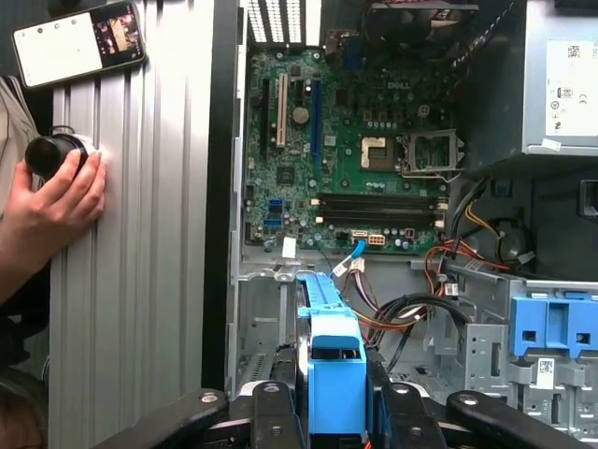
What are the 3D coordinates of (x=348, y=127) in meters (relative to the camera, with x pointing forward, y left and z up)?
(0.450, -0.061, 0.123)

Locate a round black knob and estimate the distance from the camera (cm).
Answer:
(51, 154), 42.7 cm

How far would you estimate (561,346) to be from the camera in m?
0.29

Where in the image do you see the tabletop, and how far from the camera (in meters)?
(141, 235), 0.473 meters

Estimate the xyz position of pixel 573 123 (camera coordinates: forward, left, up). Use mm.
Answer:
(304, -229, 88)

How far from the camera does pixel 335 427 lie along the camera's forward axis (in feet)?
0.43

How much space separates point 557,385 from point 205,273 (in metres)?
0.30

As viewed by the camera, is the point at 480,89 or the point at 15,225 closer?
the point at 480,89

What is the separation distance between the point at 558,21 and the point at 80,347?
61.7 centimetres

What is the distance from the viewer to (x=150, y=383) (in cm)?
47.0

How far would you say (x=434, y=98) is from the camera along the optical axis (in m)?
0.45

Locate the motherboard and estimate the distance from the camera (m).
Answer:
[346,140], 0.450 m

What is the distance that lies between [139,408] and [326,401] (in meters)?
0.43

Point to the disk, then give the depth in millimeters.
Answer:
[335,355], 144 millimeters

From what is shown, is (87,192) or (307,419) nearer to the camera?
(307,419)

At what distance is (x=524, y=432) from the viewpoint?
90mm

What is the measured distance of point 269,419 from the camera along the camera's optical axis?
9.4cm

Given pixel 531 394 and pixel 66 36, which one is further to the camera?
pixel 66 36

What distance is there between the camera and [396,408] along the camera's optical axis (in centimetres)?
10.0

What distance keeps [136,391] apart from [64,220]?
0.23 metres

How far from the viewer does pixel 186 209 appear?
18.51 inches
